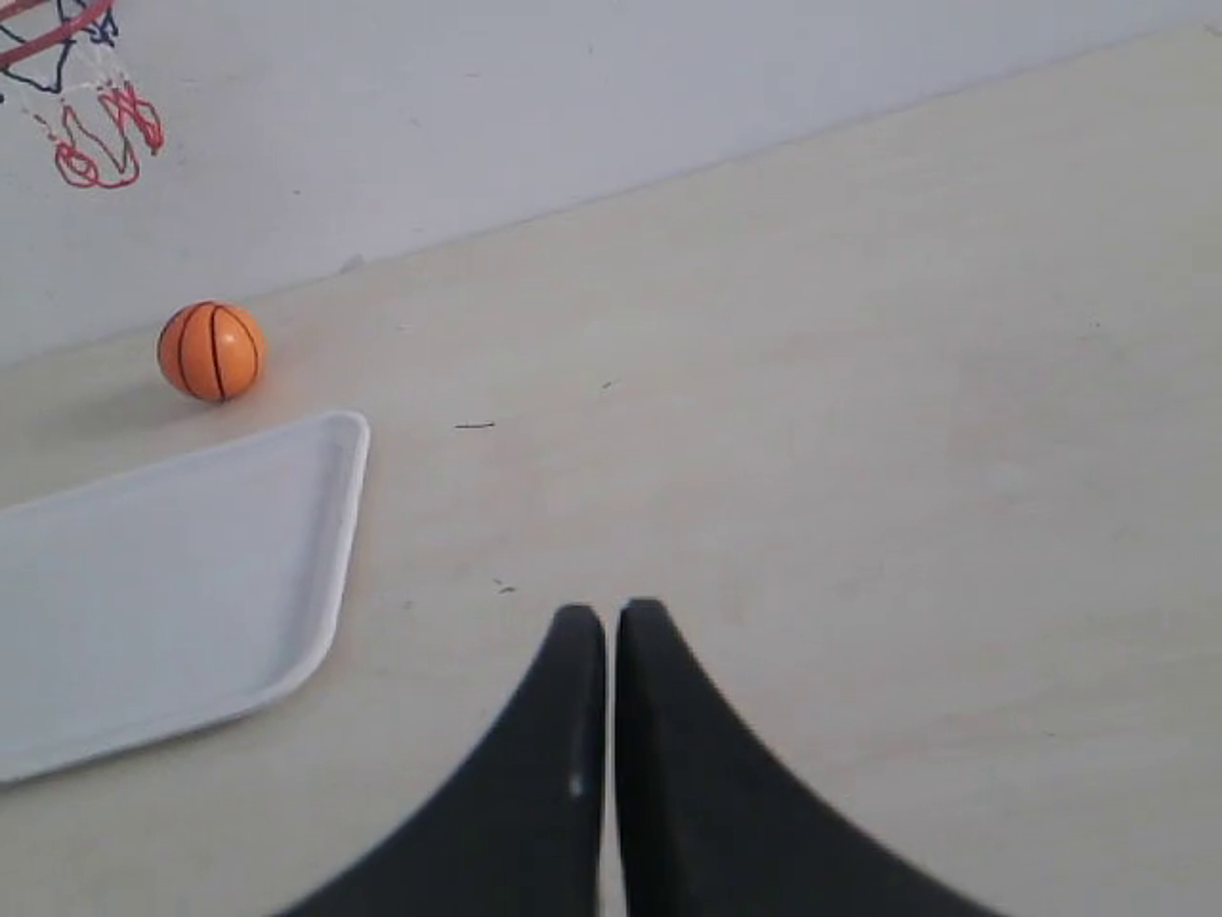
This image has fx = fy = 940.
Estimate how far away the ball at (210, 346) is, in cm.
54.7
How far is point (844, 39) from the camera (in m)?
0.610
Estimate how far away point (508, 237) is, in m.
0.662
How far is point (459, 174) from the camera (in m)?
0.652
